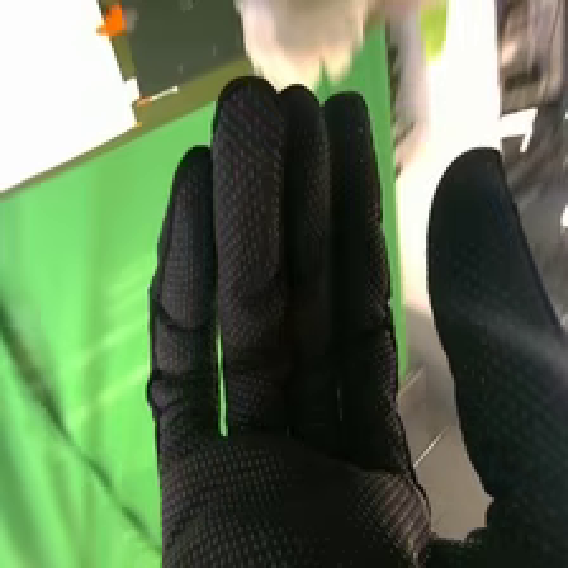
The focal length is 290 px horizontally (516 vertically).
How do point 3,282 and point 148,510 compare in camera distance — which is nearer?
point 3,282

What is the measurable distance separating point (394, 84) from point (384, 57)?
1371 millimetres

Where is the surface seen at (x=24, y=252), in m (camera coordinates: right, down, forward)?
(-0.904, -0.058, 0.977)

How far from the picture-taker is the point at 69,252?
102.7cm

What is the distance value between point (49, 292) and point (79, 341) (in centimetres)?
13.6

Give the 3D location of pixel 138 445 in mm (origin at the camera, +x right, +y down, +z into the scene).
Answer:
(-634, 391, 1214)

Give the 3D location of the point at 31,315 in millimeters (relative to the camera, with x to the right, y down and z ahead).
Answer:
(-900, 67, 1001)

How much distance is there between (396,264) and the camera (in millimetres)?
1618

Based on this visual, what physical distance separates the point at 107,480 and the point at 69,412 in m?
0.22

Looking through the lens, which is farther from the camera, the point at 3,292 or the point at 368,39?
the point at 368,39

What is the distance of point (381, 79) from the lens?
4.476 ft

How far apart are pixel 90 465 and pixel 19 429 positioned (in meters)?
0.24

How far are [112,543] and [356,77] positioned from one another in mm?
1578

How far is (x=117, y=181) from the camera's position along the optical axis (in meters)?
1.08

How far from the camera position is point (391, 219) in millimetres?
1551

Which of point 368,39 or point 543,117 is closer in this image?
point 368,39

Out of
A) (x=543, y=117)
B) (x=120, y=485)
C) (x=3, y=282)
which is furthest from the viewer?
(x=543, y=117)

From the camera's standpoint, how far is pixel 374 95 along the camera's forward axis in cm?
136.3

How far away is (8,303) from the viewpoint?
3.196ft

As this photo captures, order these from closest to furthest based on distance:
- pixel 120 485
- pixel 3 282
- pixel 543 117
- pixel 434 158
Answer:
1. pixel 3 282
2. pixel 120 485
3. pixel 434 158
4. pixel 543 117

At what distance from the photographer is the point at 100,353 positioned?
1106mm

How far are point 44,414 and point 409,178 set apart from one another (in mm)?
2752

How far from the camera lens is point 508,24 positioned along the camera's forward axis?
11.949ft
